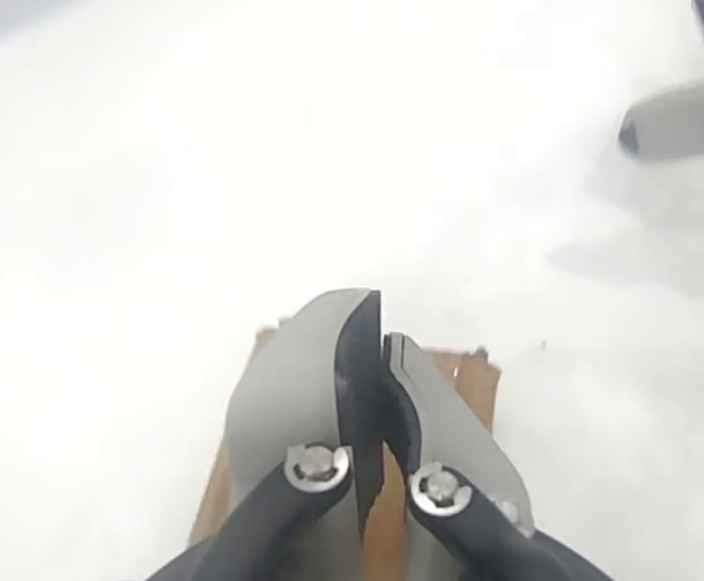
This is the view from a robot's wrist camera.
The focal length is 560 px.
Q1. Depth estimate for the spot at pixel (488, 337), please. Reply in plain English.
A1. 25.4 centimeters.

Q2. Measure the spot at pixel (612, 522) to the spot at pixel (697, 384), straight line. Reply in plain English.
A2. About 7.2 centimeters apart.

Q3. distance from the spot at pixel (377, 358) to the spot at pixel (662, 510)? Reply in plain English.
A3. 16.4 centimeters

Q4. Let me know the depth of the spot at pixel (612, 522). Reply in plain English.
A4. I'd say 20.8 centimeters.

